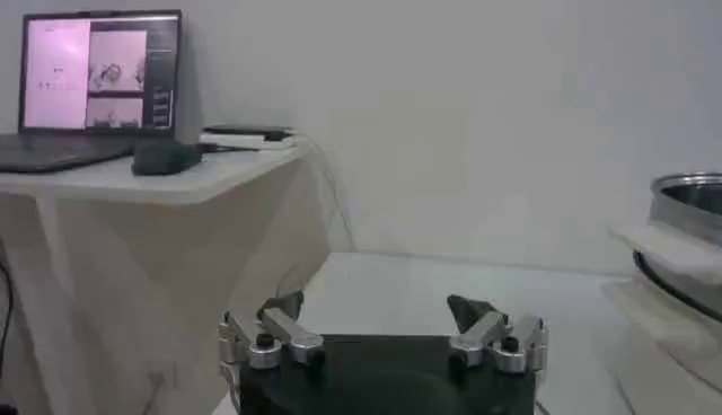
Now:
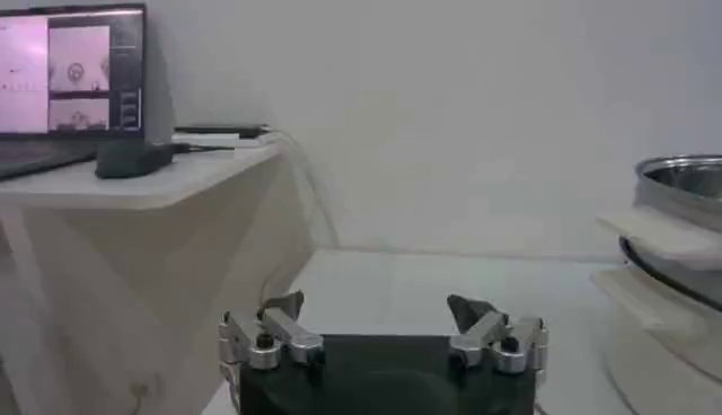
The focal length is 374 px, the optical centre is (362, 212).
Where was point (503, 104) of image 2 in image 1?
[523, 115]
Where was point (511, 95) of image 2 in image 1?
[531, 107]
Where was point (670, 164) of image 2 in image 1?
[687, 181]
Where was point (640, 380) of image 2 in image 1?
[648, 392]
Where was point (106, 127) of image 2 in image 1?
[139, 126]
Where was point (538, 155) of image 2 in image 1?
[556, 166]
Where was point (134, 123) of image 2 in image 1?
[165, 122]
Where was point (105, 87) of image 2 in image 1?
[140, 87]
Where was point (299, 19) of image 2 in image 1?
[326, 28]
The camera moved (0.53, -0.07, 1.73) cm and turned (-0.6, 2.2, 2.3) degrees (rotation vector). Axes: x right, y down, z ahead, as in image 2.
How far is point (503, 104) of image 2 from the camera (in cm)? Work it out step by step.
In image 1: (523, 115)
Lens distortion: small
Corrected for the turn = (523, 115) rotated by (0.6, -2.2, -2.3) degrees = (503, 106)
Disparity in y = 106 − 104 = 2 px, too small to triangulate
Depth ≈ 59.7 cm
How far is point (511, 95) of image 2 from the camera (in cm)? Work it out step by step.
In image 1: (531, 107)
Lens distortion: small
Corrected for the turn = (531, 107) rotated by (0.6, -2.2, -2.3) degrees = (510, 98)
Disparity in y = 98 − 95 = 3 px, too small to triangulate
Depth ≈ 59.1 cm
